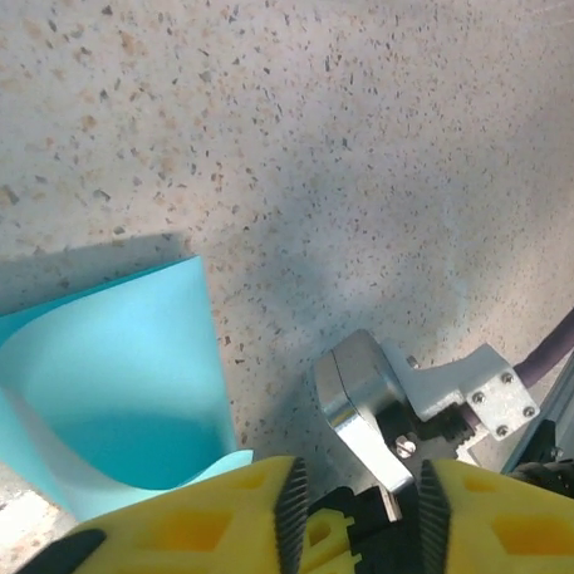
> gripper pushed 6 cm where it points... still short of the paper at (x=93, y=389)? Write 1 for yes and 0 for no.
0
